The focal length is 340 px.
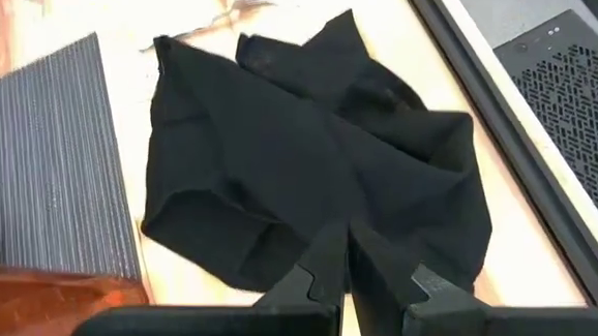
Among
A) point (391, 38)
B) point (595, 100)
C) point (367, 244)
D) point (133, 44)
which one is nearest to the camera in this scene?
point (367, 244)

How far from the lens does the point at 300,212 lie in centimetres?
25.3

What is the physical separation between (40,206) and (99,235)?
90 mm

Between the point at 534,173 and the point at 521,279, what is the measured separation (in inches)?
3.31

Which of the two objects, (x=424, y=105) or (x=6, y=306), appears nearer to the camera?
(x=6, y=306)

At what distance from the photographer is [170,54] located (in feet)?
1.225

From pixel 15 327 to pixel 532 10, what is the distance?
0.868 m

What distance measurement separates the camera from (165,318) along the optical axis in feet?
0.112

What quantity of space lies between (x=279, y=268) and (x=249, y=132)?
0.115m

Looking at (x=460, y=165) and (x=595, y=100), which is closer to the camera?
(x=460, y=165)

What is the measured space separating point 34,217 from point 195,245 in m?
0.208

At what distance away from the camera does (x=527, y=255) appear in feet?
0.830

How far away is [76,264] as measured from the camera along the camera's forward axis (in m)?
0.346

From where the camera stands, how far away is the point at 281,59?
0.296m

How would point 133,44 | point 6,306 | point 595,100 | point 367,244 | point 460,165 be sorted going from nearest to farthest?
point 367,244 < point 6,306 < point 460,165 < point 133,44 < point 595,100

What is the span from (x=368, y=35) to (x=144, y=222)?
29.1cm

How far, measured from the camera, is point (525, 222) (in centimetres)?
26.0

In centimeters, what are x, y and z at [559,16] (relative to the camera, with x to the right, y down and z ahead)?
(49.4, -28.9, 61.9)

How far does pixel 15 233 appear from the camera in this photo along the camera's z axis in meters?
0.375

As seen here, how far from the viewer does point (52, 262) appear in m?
0.353

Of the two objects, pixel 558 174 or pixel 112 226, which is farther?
pixel 112 226

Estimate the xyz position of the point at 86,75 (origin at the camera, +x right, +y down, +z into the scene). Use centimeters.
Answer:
(-26.0, -11.3, 42.0)

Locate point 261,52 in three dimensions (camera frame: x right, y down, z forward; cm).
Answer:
(-3.3, -10.3, 30.3)
